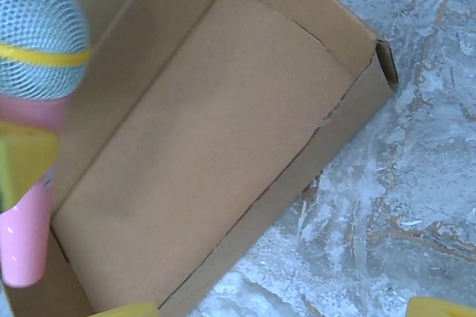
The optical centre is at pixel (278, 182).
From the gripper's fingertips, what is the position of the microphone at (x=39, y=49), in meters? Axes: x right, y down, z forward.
(-0.111, -0.097, 0.067)
